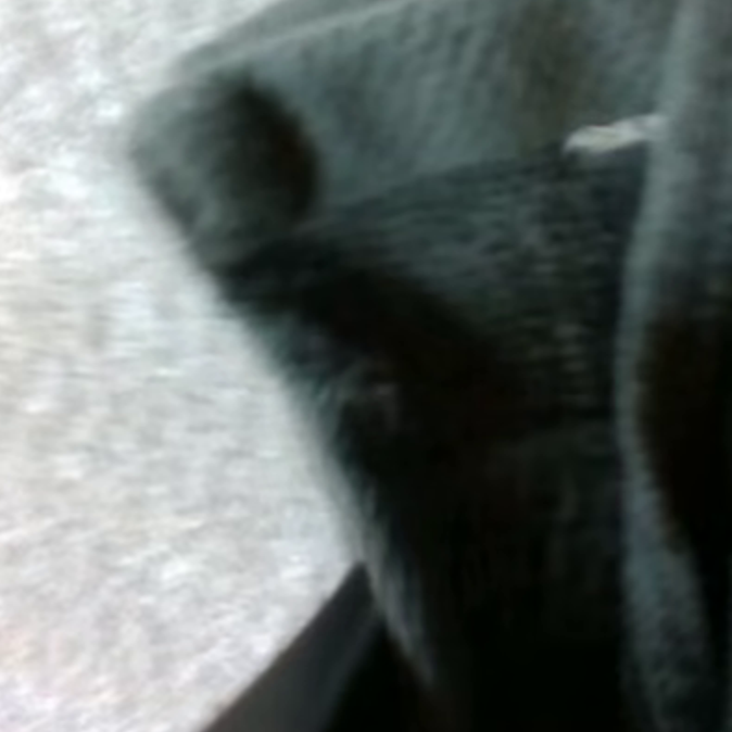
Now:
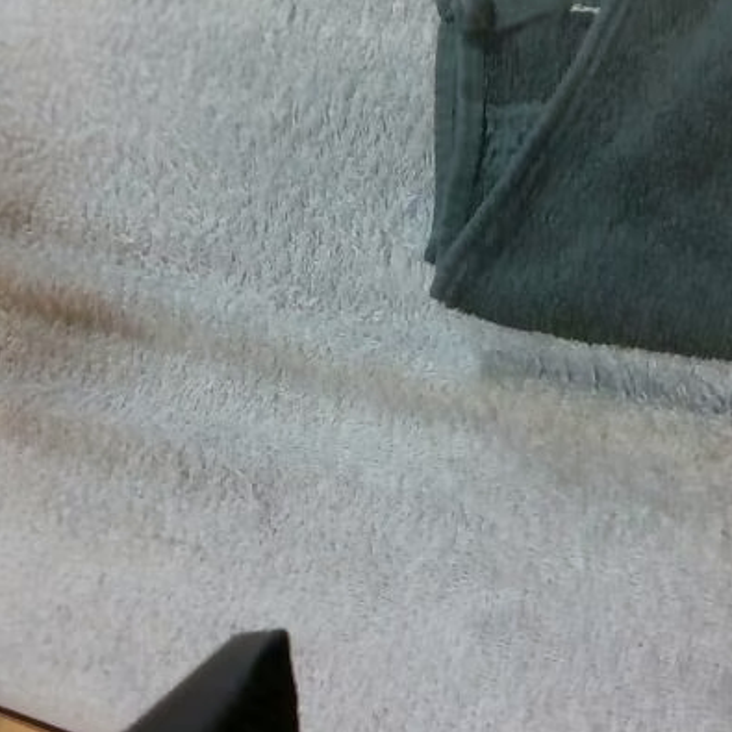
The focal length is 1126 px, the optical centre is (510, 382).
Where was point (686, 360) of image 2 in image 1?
out of view
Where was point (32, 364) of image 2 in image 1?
out of view
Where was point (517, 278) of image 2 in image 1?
out of view
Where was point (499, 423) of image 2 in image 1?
out of view
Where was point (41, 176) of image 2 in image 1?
out of view
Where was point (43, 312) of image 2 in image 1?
out of view
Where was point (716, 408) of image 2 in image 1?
out of view
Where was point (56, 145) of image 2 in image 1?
out of view
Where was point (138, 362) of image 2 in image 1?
out of view
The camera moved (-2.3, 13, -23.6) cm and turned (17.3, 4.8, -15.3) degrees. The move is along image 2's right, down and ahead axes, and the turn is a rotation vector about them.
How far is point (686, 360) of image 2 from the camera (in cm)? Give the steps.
Same point in image 1: out of view, so can't triangulate
Depth ≈ 33.0 cm
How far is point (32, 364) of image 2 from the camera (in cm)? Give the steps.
Same point in image 1: out of view, so can't triangulate
Depth ≈ 43.5 cm
